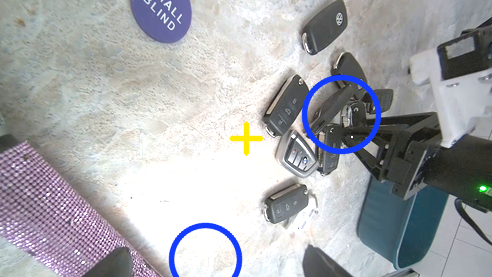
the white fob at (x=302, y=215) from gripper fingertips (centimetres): 20.3
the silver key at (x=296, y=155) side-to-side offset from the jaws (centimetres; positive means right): +9.5
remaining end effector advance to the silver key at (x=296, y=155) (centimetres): 13.7
